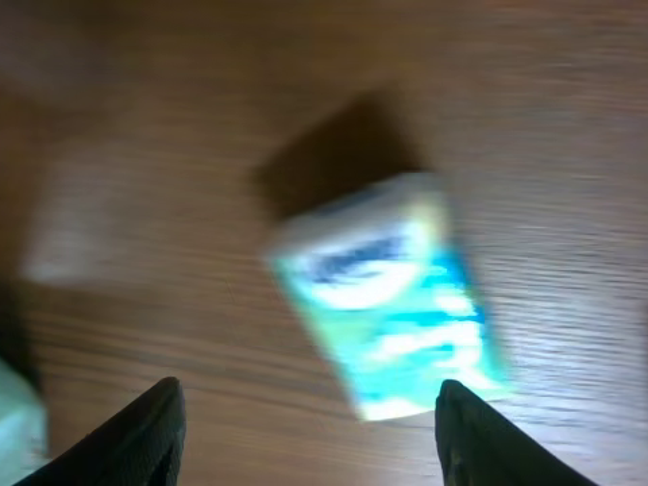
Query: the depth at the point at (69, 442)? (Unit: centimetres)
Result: Close to 21.4 cm.
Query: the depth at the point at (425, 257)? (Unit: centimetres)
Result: Close to 13.2 cm.
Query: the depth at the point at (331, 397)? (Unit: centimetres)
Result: Close to 18.6 cm.
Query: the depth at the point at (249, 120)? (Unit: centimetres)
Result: Close to 14.1 cm.
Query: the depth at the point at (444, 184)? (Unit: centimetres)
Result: Close to 14.5 cm.
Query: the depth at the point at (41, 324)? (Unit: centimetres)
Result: Close to 18.4 cm.
